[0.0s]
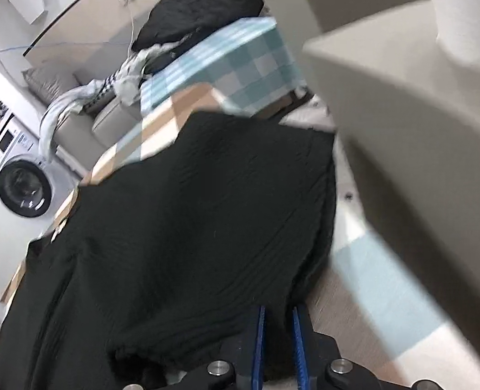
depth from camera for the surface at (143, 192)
26.3 centimetres
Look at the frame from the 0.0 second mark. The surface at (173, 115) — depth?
37.9 centimetres
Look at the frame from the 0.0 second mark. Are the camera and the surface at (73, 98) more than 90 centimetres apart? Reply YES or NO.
YES
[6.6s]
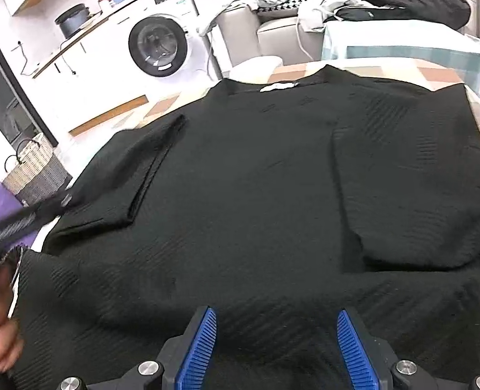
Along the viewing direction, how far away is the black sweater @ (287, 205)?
24.4 centimetres
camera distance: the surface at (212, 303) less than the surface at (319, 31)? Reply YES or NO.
YES
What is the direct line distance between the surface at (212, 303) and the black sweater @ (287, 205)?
11.2 centimetres
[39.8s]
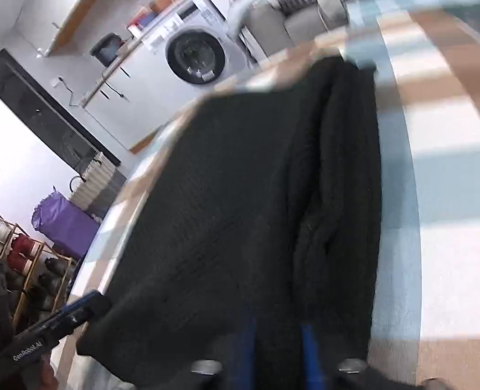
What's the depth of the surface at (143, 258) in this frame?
26.7 centimetres
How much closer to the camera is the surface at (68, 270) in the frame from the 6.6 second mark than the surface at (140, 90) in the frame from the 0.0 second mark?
119.0 centimetres
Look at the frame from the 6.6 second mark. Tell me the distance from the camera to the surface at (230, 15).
151.2 centimetres
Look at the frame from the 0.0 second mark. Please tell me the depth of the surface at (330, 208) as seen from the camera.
14.8 centimetres
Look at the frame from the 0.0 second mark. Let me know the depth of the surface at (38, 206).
175.5 centimetres
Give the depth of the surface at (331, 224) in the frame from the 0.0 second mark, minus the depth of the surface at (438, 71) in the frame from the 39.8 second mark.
-8.6 centimetres
